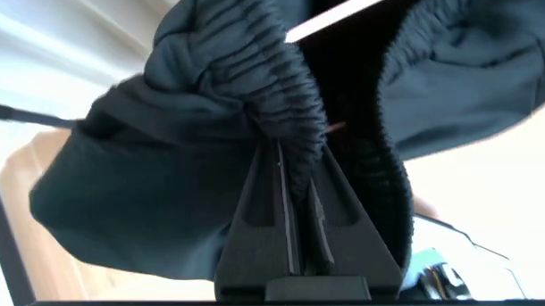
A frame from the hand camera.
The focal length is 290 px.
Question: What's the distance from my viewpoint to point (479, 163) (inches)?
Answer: Roughly 41.1 inches

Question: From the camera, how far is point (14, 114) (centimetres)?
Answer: Roughly 51.2 centimetres

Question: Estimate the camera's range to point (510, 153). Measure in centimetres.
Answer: Roughly 102.6 centimetres

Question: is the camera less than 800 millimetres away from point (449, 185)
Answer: No

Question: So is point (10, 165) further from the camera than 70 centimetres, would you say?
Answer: Yes

